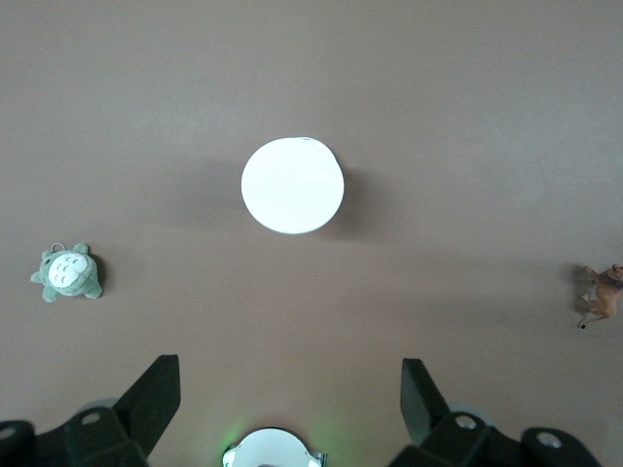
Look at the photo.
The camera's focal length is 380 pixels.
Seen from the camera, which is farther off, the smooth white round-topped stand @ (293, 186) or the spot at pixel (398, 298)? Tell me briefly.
I think the spot at pixel (398, 298).
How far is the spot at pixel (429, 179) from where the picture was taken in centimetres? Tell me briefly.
That's 64.0 cm.
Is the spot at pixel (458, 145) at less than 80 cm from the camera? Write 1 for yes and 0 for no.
1
